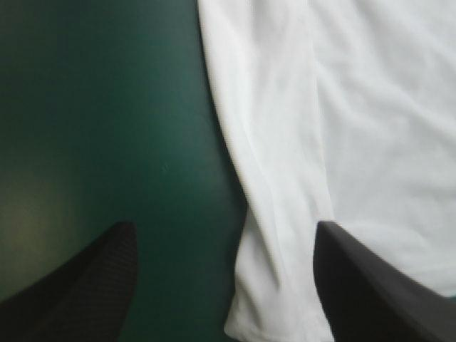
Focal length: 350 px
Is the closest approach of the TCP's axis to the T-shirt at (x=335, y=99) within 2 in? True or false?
False.

